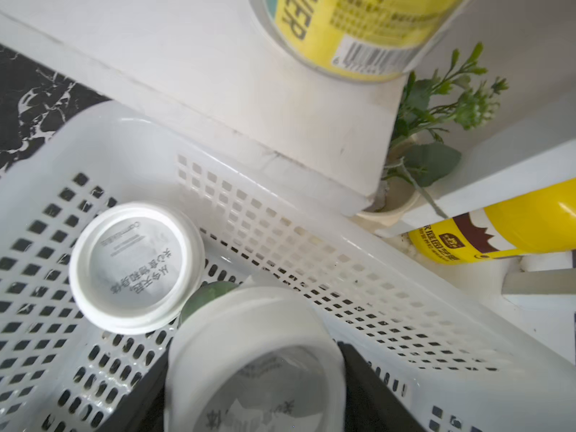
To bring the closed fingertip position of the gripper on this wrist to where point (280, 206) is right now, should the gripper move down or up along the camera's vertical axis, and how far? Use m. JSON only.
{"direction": "up", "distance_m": 0.057}

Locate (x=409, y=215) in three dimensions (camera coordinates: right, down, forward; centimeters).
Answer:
(9.4, 0.0, 20.4)

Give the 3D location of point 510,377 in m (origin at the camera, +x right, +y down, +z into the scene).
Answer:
(0.146, 0.099, 0.177)

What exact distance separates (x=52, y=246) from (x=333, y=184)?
160mm

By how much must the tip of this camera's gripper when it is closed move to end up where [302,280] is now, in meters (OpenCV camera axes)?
(0.021, -0.003, 0.105)

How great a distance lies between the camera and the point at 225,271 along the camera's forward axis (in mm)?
214

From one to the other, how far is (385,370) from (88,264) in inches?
9.80

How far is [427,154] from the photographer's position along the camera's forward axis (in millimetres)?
174

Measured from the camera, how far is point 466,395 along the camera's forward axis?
0.667 ft

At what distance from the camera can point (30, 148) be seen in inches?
7.97

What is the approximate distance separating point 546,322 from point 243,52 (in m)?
0.368

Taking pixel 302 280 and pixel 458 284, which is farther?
pixel 458 284

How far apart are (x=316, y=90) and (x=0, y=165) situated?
0.290m

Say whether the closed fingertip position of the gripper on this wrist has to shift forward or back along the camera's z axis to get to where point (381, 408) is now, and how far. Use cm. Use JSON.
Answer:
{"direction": "back", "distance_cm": 3.2}

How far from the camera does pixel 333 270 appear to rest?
0.577 feet

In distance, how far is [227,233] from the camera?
0.192 m

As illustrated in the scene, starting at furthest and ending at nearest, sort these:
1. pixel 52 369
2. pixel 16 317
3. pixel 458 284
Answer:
pixel 458 284
pixel 52 369
pixel 16 317

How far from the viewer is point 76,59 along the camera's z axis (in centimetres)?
7.4

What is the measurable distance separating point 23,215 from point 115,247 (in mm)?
44

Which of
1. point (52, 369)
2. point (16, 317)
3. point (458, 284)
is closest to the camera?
point (16, 317)

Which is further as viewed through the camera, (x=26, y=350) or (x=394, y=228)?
(x=394, y=228)

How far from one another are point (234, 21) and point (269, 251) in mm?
135

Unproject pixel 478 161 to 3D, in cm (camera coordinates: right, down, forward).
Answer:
(10.8, -2.9, 15.3)

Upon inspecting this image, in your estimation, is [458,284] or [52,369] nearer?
[52,369]

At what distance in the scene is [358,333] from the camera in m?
0.226

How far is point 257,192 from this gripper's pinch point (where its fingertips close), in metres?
0.084

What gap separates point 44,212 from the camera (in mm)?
118
